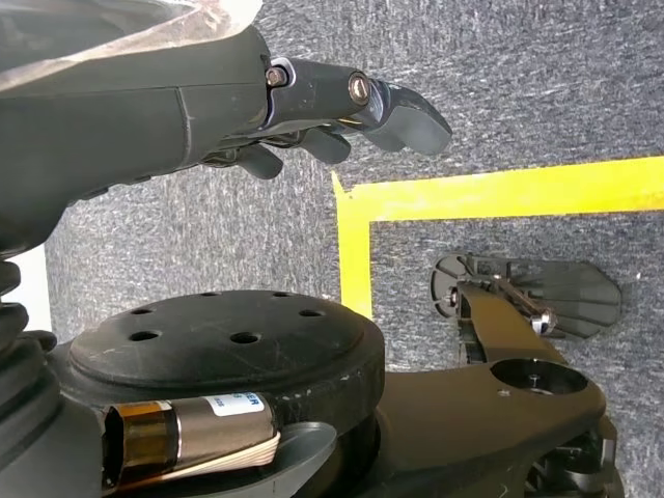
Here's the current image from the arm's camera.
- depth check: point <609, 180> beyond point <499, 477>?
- Yes.
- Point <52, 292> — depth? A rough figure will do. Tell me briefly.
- Depth: 49 inches.
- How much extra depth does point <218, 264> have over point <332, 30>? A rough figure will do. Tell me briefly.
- The gap is 8 inches.
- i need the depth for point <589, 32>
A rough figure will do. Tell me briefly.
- Approximately 17 inches.
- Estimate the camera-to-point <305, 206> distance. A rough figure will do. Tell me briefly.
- Approximately 27 inches.
